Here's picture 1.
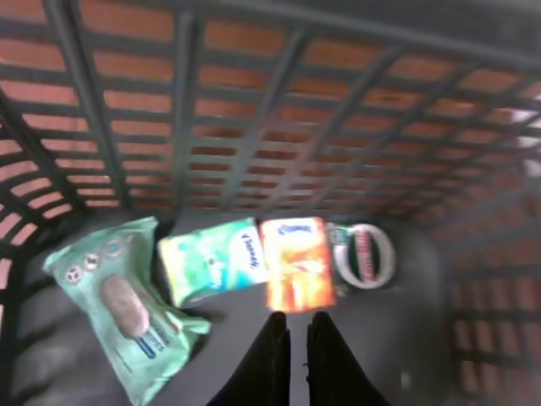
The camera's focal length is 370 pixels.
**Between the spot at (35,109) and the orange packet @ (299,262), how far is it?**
About 19.7cm, straight-line.

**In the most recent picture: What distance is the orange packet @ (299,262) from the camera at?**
It's about 28.8cm away.

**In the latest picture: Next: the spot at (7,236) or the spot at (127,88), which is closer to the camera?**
The nearer one is the spot at (127,88).

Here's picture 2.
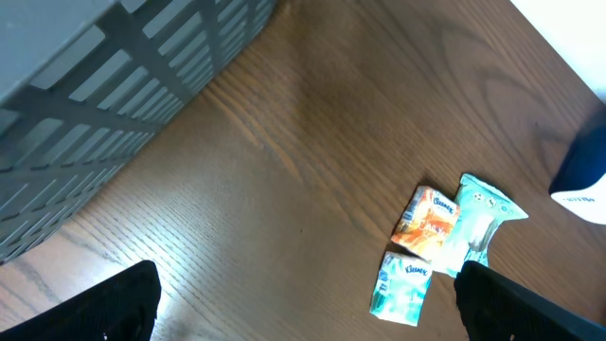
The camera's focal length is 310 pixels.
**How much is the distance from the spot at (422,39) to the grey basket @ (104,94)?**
I get 35.5cm.

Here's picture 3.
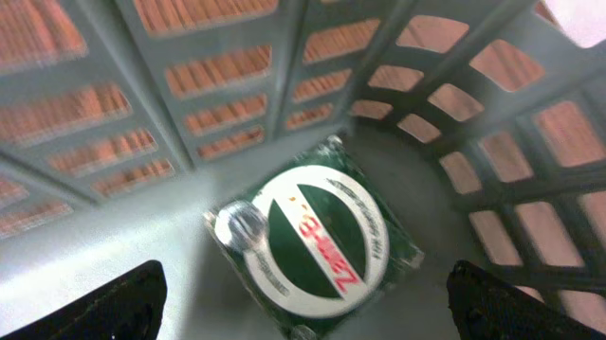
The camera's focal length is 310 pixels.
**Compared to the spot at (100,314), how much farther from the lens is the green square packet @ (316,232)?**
Looks like 5.2cm.

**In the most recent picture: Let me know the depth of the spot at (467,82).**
Roughly 10.7cm from the viewpoint.

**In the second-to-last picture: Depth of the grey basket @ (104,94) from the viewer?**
I'd say 13.3cm.

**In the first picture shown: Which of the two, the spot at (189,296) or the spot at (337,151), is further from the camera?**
That's the spot at (189,296).

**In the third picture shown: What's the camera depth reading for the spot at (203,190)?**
Roughly 12.8cm from the viewpoint.

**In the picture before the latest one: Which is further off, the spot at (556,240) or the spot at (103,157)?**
The farther one is the spot at (556,240).

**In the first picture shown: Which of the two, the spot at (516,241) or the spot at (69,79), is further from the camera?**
The spot at (516,241) is further away.

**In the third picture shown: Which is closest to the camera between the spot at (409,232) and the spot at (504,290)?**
Looks like the spot at (504,290).

